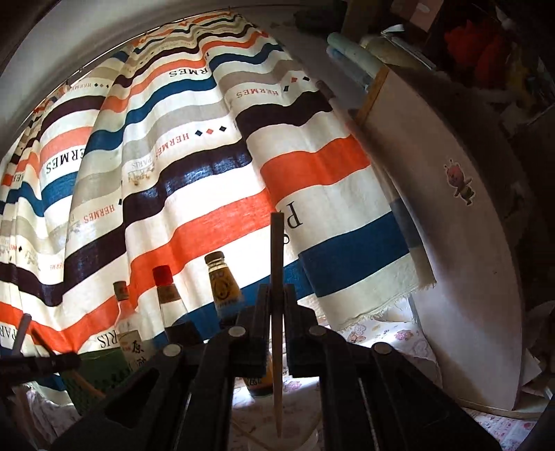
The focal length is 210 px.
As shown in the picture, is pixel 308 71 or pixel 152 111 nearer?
pixel 308 71

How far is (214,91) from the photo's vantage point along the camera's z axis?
44.2 centimetres

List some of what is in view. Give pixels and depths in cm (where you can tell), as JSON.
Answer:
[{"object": "green box", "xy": [101, 376]}, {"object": "white board", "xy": [451, 243], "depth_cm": 18.9}]

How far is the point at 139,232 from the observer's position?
0.349 metres

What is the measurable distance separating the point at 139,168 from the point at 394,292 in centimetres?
53.5

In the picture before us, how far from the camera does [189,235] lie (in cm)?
34.5

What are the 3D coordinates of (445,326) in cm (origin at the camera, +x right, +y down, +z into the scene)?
(24.7, 13.4, 21.2)

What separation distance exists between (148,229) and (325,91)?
1.410ft

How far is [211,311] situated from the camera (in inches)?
12.83

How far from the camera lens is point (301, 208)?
276 mm

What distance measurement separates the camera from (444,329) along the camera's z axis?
0.705 feet

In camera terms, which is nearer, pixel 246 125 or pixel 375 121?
pixel 375 121

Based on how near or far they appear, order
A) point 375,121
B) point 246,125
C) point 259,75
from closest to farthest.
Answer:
point 375,121 < point 246,125 < point 259,75

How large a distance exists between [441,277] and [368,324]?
0.668 feet

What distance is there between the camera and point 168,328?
292mm

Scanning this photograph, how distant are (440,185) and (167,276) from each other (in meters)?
0.418

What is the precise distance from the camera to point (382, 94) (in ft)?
0.680

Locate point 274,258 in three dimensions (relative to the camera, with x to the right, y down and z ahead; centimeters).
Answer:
(-0.1, 1.2, 11.0)
